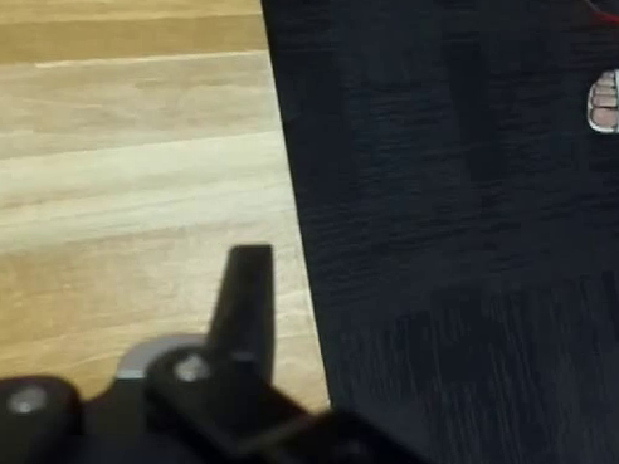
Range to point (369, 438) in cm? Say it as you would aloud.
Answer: ten centimetres
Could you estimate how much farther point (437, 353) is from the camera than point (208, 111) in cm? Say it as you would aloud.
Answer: ninety centimetres
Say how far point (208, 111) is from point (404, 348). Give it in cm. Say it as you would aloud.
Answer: ninety-two centimetres
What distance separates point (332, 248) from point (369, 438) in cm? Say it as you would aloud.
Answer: one hundred six centimetres
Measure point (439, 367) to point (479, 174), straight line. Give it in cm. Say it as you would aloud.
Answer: twenty-seven centimetres
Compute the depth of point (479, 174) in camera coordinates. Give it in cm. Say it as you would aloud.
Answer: one hundred twenty-six centimetres
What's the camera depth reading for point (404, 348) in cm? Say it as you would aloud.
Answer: one hundred eighteen centimetres
